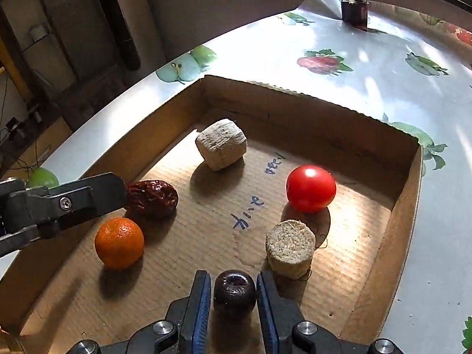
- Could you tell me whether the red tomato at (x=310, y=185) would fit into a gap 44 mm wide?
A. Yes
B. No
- A.
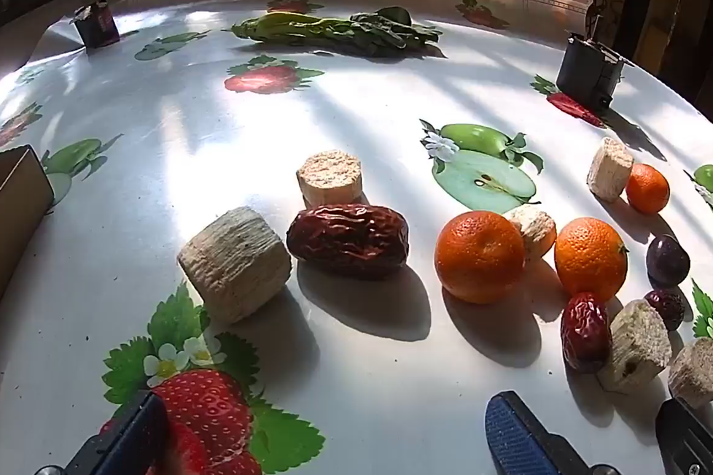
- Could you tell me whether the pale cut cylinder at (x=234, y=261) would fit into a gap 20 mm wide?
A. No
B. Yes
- A.
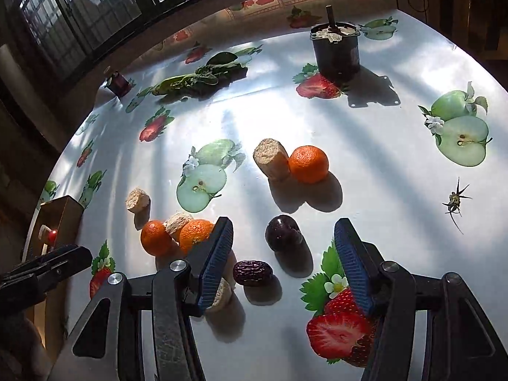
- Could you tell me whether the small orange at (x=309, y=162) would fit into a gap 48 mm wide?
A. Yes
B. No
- A.
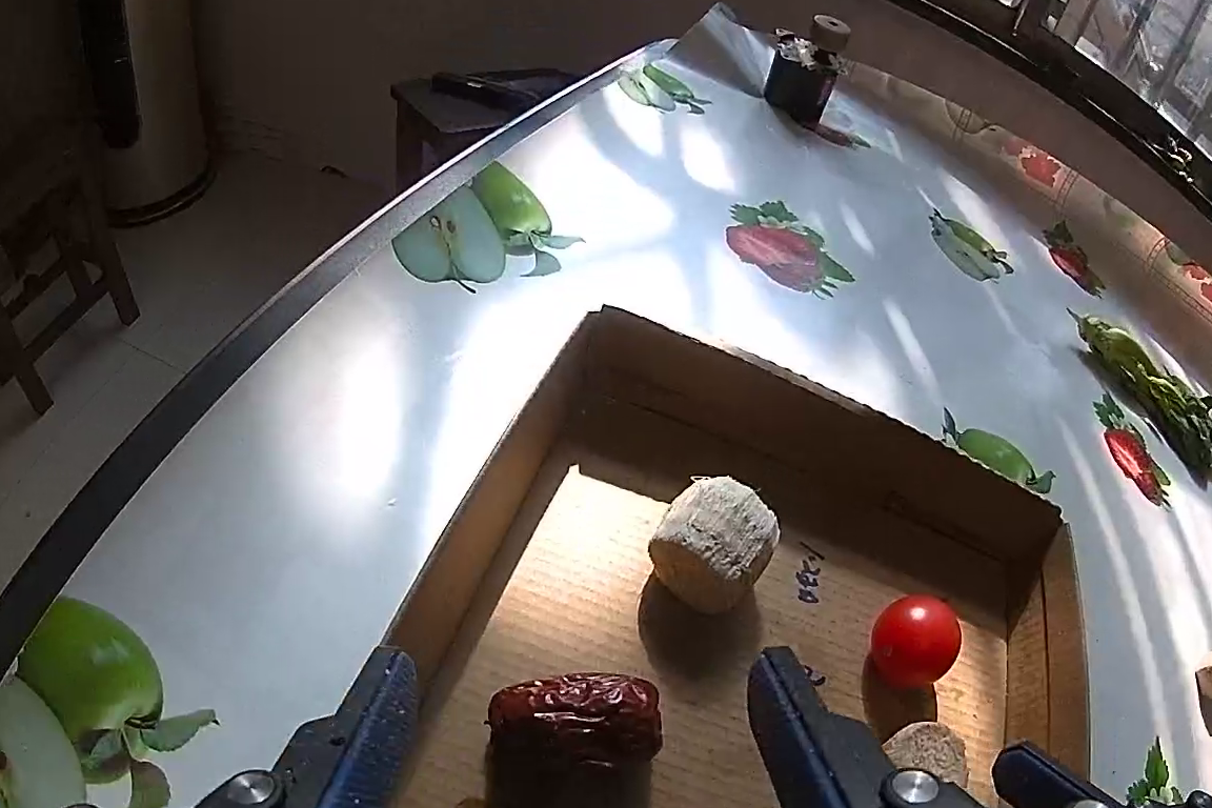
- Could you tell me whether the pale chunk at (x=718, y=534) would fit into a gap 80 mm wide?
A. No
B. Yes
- B.
